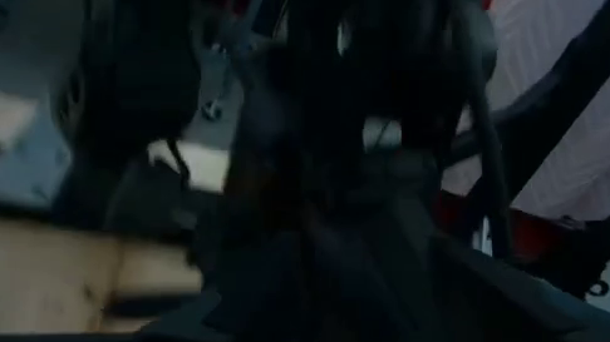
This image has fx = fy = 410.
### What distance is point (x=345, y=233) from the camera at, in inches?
~5.5 in.

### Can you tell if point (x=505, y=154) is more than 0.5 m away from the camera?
No.

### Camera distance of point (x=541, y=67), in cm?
~121.9 cm.

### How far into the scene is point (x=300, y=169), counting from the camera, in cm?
~15.0 cm.

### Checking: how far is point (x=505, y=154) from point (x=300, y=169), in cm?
~31.5 cm.

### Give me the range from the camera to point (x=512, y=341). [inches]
~2.6 in.

